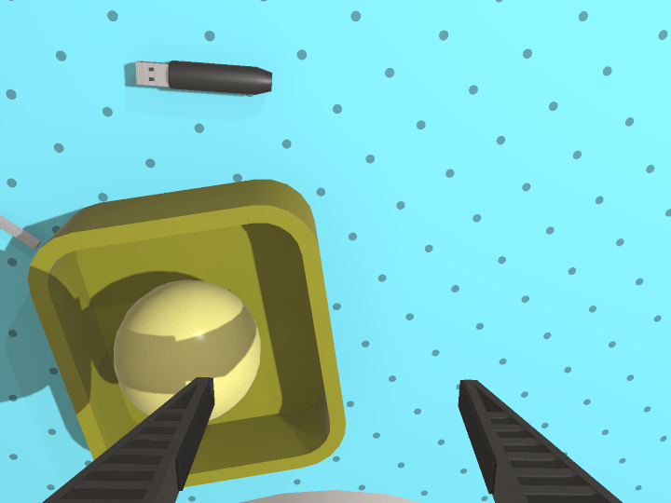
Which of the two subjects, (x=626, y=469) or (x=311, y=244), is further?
(x=626, y=469)

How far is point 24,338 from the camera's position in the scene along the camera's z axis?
0.261 meters

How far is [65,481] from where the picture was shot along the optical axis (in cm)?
29.4

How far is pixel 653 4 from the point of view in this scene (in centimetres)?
22.9

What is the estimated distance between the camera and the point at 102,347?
0.845 ft

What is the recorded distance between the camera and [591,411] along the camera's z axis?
1.004 feet

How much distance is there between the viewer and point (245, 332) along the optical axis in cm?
22.2

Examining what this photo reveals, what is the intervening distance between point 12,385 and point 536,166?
25.7 cm

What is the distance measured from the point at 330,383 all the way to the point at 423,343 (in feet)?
0.195

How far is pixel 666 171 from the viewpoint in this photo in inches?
10.11

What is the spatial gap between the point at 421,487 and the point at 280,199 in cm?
18.9

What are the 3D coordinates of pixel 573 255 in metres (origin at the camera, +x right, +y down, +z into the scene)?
(0.111, 0.002, 0.269)

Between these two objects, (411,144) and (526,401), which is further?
(526,401)

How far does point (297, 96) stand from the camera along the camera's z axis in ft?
0.756

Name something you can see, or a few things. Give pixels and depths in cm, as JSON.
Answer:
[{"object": "ball", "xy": [186, 345], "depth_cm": 20.7}, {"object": "tray", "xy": [227, 259], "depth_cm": 25.1}, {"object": "plug", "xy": [204, 76], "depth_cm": 21.3}]

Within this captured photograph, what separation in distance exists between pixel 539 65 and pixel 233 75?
12.2 cm

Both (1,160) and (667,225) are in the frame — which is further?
(667,225)

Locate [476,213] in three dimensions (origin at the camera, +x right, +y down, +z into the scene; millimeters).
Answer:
(63, -17, 257)
